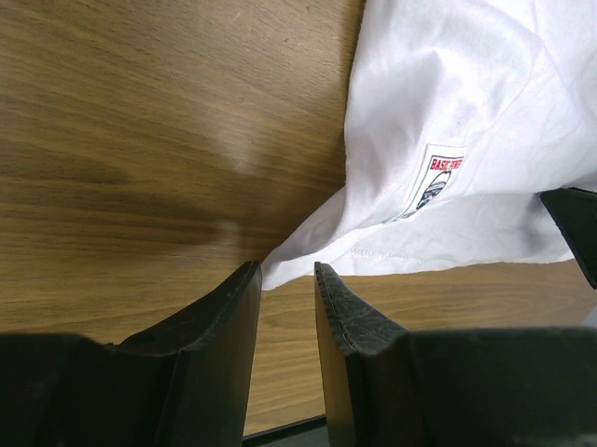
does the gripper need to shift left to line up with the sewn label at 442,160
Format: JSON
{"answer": false}

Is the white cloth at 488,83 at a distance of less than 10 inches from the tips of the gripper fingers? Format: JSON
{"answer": true}

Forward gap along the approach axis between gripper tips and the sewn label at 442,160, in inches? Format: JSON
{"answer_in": 1.8}

